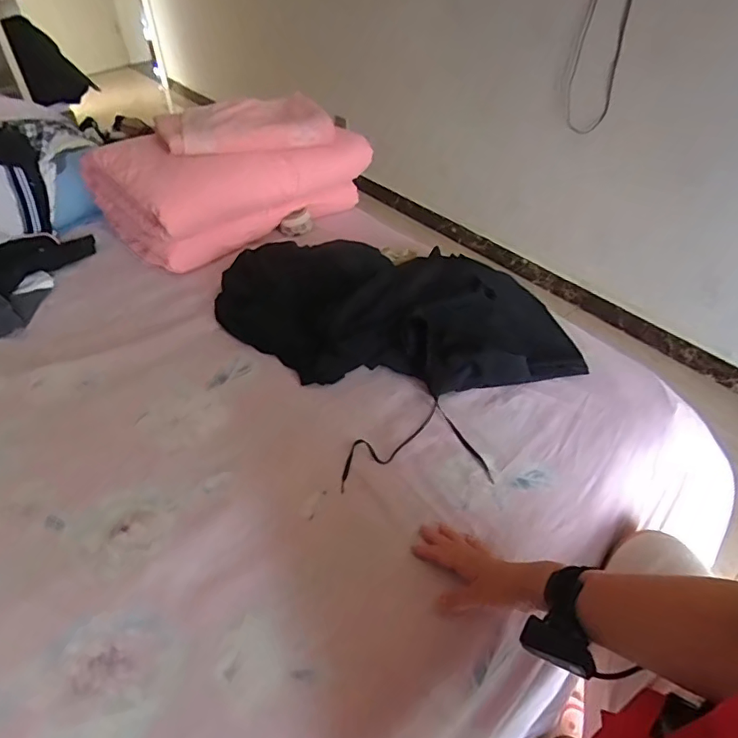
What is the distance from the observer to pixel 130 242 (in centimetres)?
123.3

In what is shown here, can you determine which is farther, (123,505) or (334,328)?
(334,328)

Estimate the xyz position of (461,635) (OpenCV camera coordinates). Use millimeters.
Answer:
(113, 328, 644)

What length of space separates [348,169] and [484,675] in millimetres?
1119

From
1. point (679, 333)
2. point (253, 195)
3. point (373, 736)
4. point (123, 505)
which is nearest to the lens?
point (373, 736)

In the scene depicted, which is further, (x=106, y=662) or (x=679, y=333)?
(x=679, y=333)

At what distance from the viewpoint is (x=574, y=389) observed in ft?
2.933

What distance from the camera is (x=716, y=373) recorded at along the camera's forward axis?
5.563 ft

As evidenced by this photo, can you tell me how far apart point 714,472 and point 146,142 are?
135.0 cm

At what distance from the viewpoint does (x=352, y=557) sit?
0.682 meters

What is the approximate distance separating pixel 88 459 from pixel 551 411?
721mm

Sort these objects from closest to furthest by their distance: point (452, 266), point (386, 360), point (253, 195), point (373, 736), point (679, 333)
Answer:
1. point (373, 736)
2. point (386, 360)
3. point (452, 266)
4. point (253, 195)
5. point (679, 333)

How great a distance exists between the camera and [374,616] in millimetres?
640

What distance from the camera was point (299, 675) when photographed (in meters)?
0.585

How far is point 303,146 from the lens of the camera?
1.138 m

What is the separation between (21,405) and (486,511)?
753mm

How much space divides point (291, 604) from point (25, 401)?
1.865 ft

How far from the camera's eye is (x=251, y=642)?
1.975 ft

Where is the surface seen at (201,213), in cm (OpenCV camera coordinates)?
(-38.0, -35.3, 118.6)

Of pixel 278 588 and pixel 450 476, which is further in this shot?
pixel 450 476

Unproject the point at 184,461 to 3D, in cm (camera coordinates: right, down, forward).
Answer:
(-27.1, 13.6, 77.0)

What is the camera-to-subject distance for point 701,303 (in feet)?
5.106

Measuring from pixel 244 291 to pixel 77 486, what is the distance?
0.446 meters
